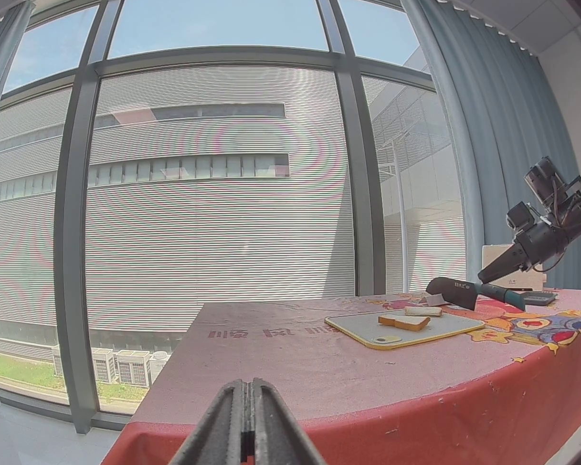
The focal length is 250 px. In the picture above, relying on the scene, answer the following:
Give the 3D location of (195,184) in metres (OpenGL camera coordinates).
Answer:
(-0.470, 0.248, -1.190)

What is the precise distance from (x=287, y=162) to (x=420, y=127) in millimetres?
935

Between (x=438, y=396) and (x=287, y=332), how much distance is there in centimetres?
27.1

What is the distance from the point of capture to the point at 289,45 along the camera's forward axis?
138.1 centimetres

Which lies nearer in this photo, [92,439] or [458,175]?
[92,439]

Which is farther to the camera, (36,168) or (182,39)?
(182,39)

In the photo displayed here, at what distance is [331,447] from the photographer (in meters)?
0.144

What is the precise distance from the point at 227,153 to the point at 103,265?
2.894 feet

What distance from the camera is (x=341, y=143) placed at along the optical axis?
4.513 ft

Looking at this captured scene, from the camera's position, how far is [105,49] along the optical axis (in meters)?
1.110

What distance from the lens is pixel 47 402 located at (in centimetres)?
82.5

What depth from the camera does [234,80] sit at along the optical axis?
1.294m

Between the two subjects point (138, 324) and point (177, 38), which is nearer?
point (138, 324)

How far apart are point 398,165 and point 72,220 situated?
179.7cm

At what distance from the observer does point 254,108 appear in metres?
1.300

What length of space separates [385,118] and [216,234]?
1.220 metres

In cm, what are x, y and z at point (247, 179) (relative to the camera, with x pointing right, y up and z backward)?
(-21.6, 27.2, -124.8)

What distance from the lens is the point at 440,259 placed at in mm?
1420

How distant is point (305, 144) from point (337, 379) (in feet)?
4.156

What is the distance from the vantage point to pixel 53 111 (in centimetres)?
99.6

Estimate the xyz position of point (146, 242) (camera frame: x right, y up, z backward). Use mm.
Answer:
(-714, -42, -1109)
